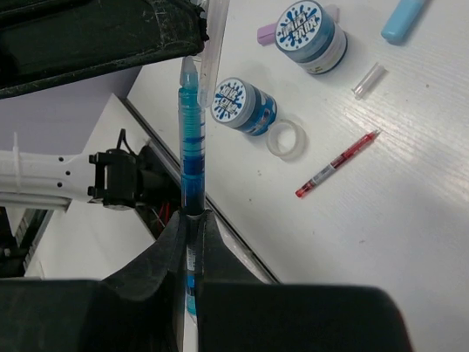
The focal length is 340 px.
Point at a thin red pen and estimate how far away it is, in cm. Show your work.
Pixel: (329, 169)
Edge pixels: (297, 196), (378, 130)
Span in pixels = √((378 − 297)² + (196 − 130)²) = 104 px
Real span ≈ 12.1 cm
Depth = focal length × real span / span in pixels = 340 × 12.1 / 104 = 39.6 cm
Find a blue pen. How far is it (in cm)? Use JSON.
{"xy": [403, 18], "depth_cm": 36.7}
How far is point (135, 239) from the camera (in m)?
0.655
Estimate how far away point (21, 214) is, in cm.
106.5
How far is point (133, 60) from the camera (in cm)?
10.8
